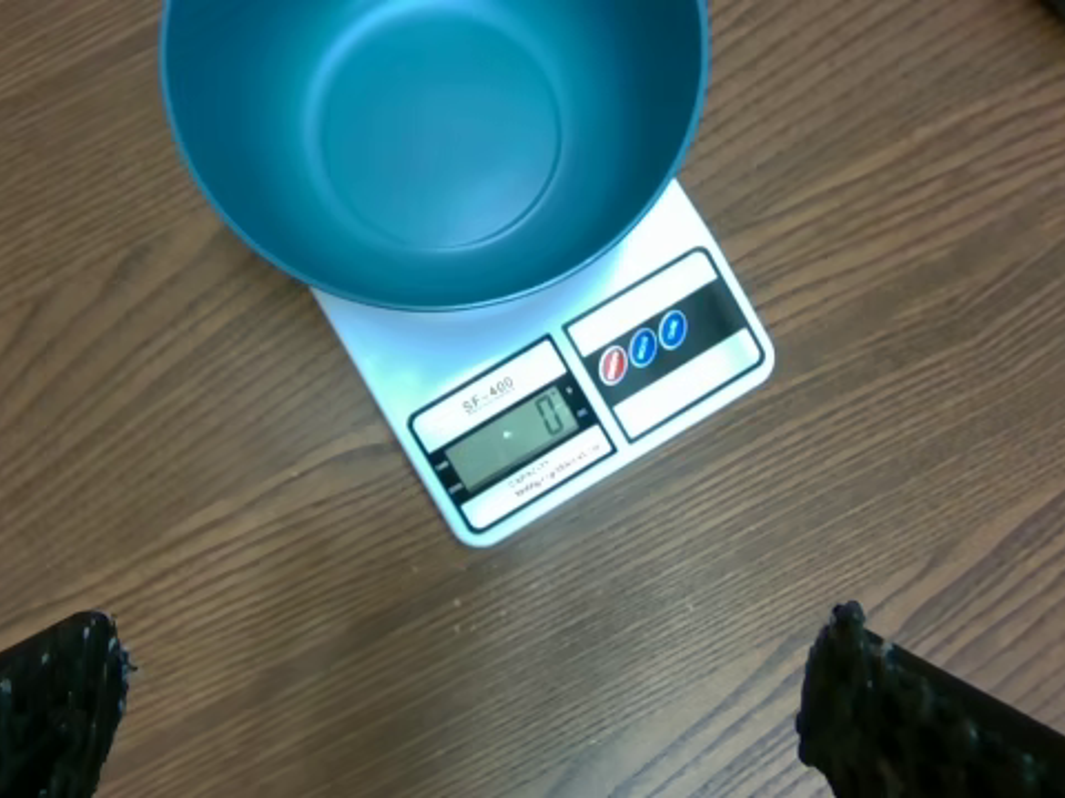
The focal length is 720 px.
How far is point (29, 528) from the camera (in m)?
0.31
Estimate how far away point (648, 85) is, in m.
0.25
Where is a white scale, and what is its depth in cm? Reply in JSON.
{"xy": [540, 386], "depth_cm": 29.1}
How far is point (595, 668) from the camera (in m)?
0.30
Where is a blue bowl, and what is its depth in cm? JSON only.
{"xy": [435, 142], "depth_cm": 28.1}
